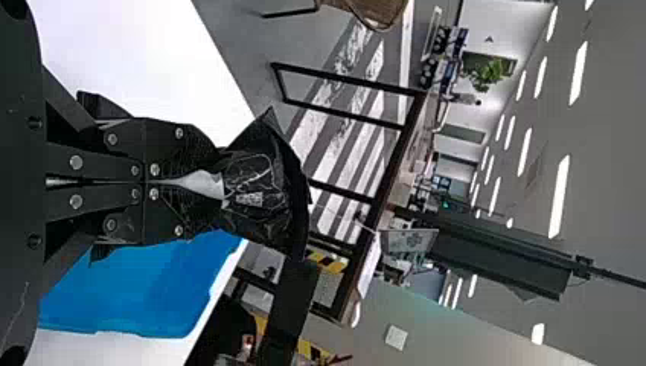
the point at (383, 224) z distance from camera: 1.5 metres
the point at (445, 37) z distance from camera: 7.9 metres
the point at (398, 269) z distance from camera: 8.7 metres
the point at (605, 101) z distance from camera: 4.0 metres
